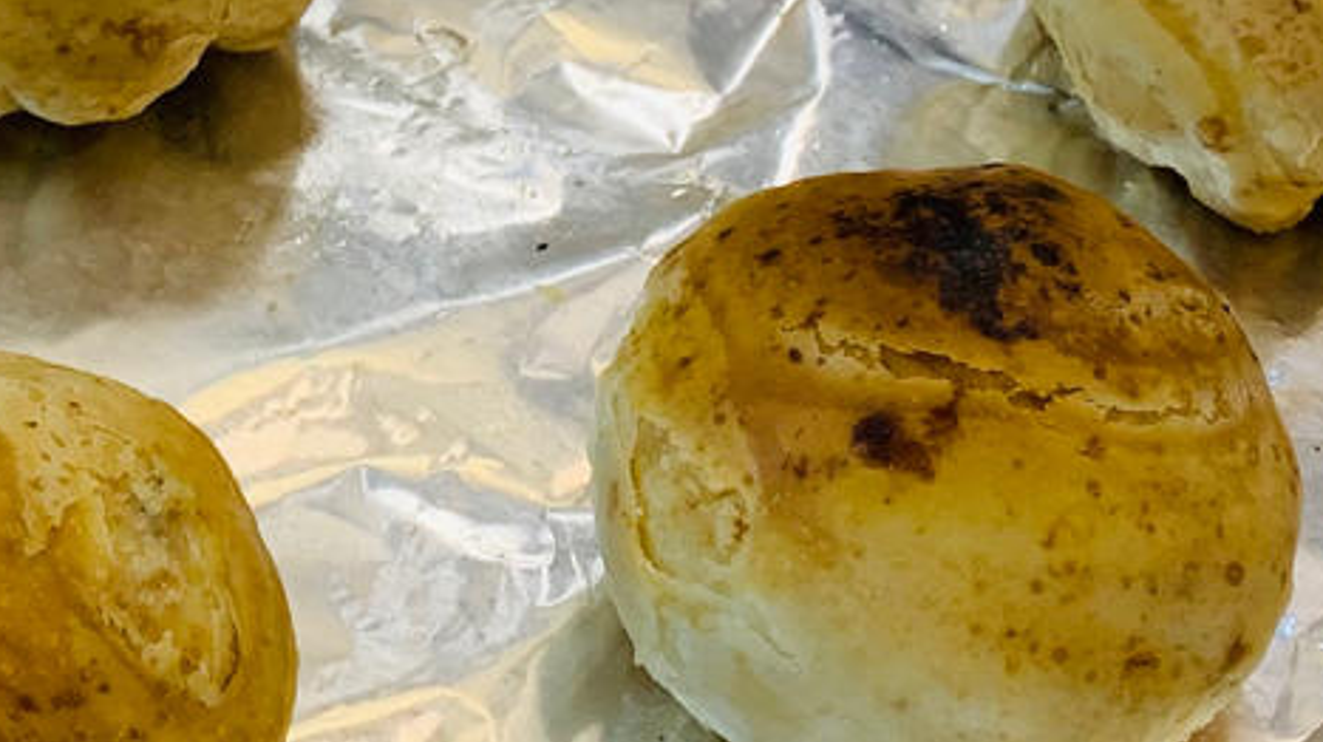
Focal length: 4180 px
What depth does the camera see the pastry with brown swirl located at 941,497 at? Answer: The depth of the pastry with brown swirl located at 941,497 is 39.9 cm.
